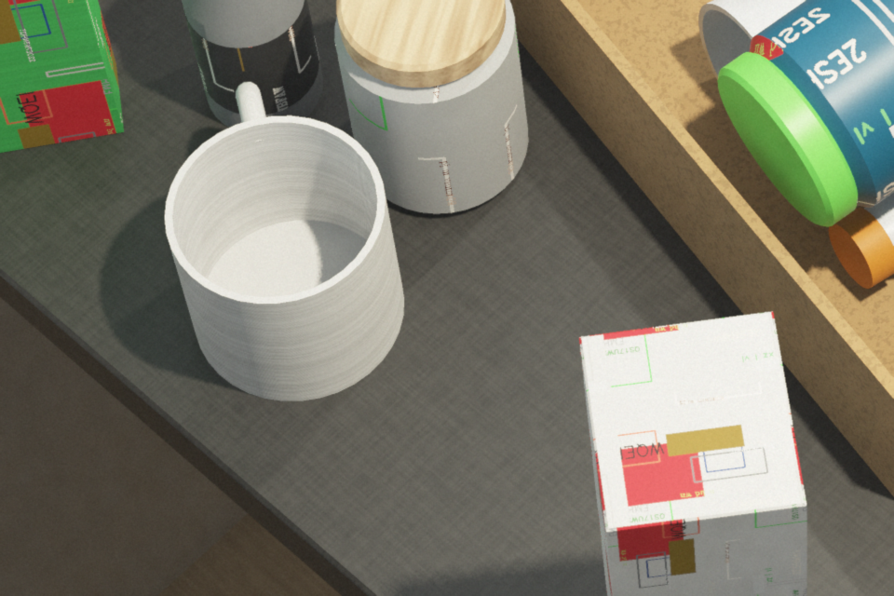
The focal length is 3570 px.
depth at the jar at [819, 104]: 135 centimeters.
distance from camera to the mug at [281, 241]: 148 centimeters.
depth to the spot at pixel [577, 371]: 144 centimeters.
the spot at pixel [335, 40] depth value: 143 centimeters.
